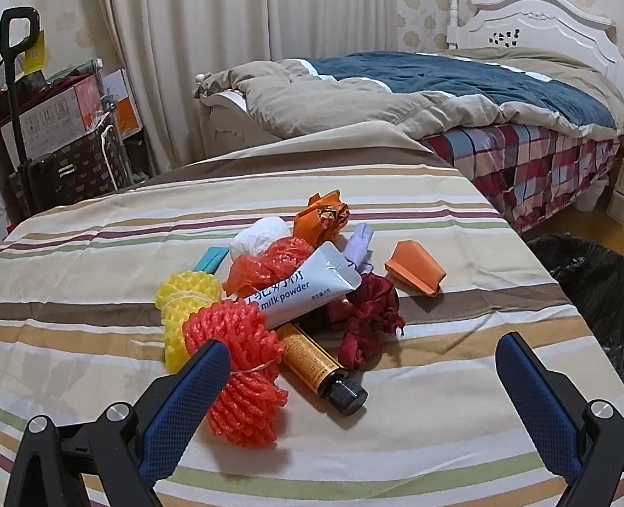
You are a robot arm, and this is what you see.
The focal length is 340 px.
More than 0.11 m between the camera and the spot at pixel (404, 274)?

yes

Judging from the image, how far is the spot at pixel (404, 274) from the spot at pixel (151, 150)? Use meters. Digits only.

1.939

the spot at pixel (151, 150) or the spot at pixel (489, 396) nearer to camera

spot at pixel (489, 396)

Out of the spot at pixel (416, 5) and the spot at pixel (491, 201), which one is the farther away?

spot at pixel (416, 5)

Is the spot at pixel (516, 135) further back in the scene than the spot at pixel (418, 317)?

yes

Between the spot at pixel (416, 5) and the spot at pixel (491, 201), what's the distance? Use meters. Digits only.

2.414

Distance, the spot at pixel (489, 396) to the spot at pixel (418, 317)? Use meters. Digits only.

0.080

